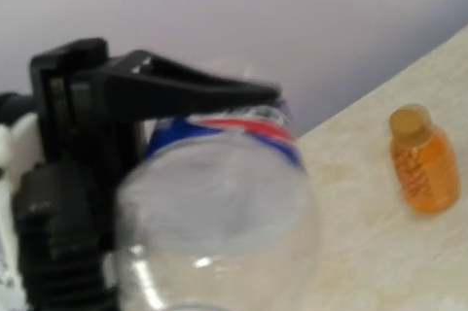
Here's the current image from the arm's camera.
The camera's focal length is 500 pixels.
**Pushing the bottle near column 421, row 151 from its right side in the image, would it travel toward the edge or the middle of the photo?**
the middle

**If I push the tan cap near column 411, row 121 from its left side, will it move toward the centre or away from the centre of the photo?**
away from the centre

